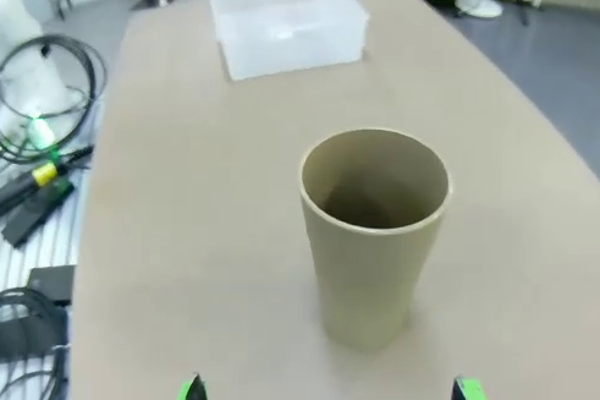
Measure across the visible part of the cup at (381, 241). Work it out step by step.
Actual size ≈ 7.4 cm
Opposite edges: (304, 214), (427, 257)
Size in the image = √((427 - 304)² + (257 - 214)²) = 130 px
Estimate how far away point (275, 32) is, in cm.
52.8
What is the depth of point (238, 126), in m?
0.517
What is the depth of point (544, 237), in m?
0.412
